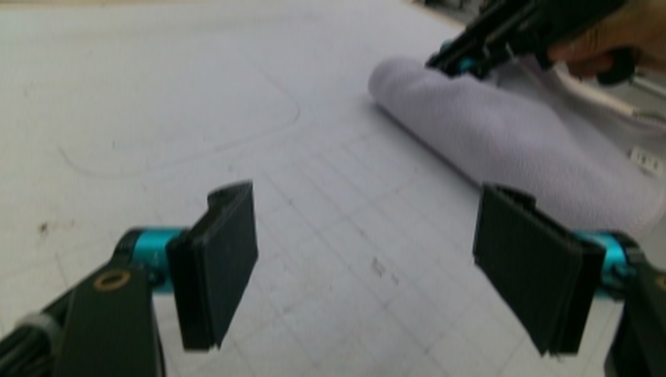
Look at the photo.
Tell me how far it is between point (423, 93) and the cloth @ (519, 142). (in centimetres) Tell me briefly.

A string stretched from point (423, 93) to the cloth @ (519, 142) would measure 6.8 cm.

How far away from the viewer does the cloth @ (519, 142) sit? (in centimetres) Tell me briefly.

In this image, the depth of the cloth @ (519, 142) is roughly 19.5 cm.

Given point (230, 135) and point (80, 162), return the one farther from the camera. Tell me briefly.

Comparing point (230, 135) with point (80, 162), the object at greater depth is point (230, 135).

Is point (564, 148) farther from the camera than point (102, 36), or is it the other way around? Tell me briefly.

Out of point (564, 148) and point (102, 36), the one further from the camera is point (102, 36).

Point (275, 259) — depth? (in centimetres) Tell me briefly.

From where the picture was taken, point (275, 259) is about 15.5 cm away.

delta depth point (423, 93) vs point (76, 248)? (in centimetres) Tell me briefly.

The front-to-back separation from point (76, 248) back to point (423, 93) is 8.9 cm.

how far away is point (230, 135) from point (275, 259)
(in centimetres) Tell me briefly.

Between point (275, 259) and point (230, 135), the distance is 9.4 cm.

